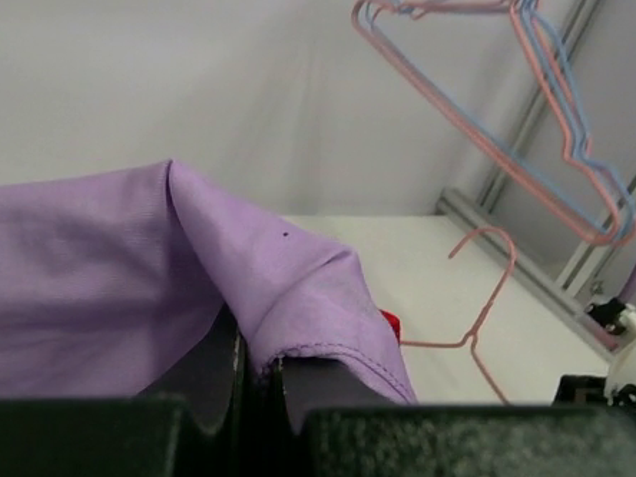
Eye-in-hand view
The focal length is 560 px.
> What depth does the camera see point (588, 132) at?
95.1 cm
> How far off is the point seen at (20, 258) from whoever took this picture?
14.1 cm
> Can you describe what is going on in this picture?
A gripper at the bottom of the view is holding a piece of purple fabric that drapes off to the left. Pink and blue clothes hangers are at the upper right, and another pink one is lower down near a white surface. The background is plain and pale, with metal rails on the right.
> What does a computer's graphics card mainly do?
It processes and produces the images that are shown on the screen.
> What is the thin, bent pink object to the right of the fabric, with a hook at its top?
A clothes hanger
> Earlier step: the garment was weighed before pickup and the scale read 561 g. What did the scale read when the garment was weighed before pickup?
The scale read 561 g.
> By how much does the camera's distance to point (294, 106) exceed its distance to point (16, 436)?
78.5 cm
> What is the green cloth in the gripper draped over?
The cloth in the gripper is purple, not green, and it is draped over the gripper itself.
